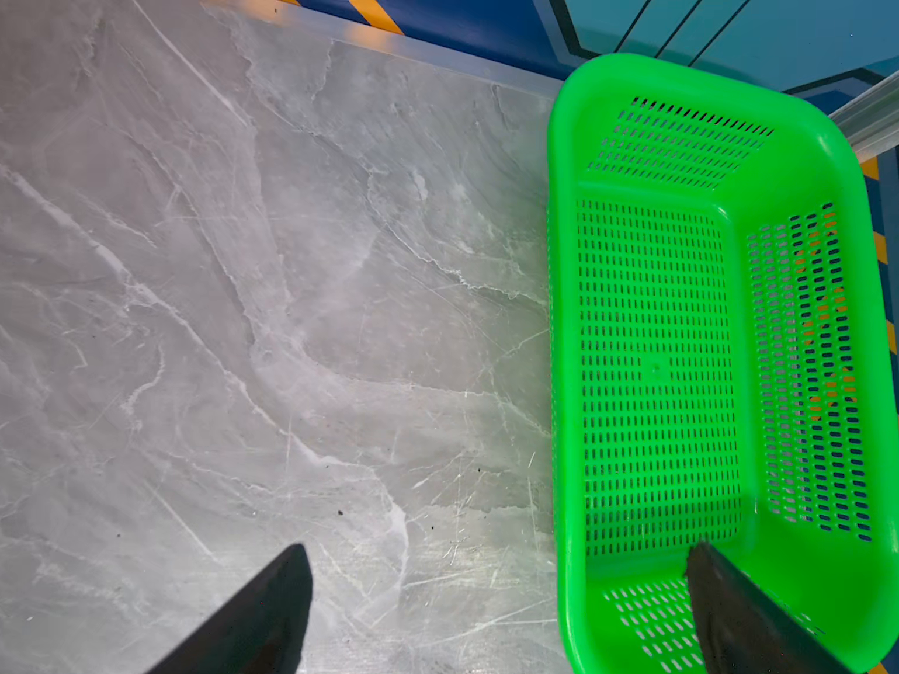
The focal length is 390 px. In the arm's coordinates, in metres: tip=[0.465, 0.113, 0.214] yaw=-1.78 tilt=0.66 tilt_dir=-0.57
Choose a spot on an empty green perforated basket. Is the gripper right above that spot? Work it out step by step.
Empty green perforated basket: at (806, 152)
Spot straight below the gripper: (427, 453)
Error right in the picture: about 0.284 m
Error up in the picture: about 0.217 m
Picture right, in the arm's axes = (cos(yaw), sin(yaw)) = (cos(-1.78), sin(-1.78)) = (-0.208, -0.978)
Picture up, in the arm's axes = (-sin(yaw), cos(yaw)) = (0.978, -0.208)
Move = error right * picture right + error up * picture up = 0.284 * (-0.208, -0.978) + 0.217 * (0.978, -0.208) = (0.153, -0.323) m
Target = tip + move = (0.465, 0.113) + (0.153, -0.323) = (0.618, -0.210) m
Length of the move = sqrt(0.153^2 + (-0.323)^2) = 0.357 m
Lined up (within 0.02 m)? 0.357 >= 0.02, so no
